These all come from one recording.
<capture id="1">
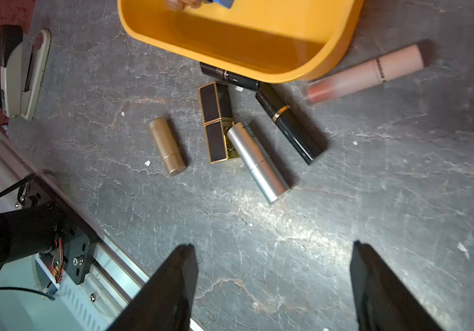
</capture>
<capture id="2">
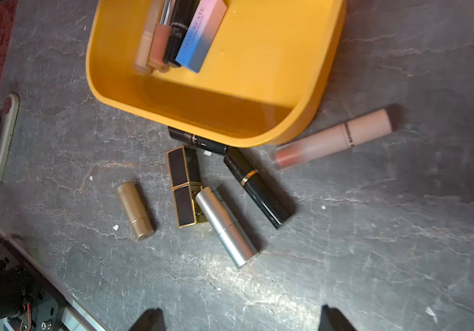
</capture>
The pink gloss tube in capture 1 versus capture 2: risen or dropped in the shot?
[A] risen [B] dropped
A
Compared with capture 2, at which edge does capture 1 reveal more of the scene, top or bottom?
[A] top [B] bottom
B
